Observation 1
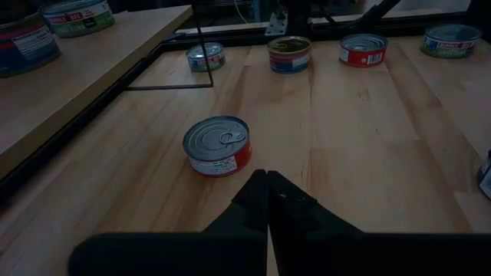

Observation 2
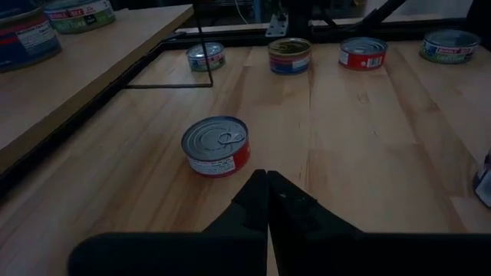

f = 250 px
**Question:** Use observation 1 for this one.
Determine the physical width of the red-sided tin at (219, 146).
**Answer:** ~7.8 cm

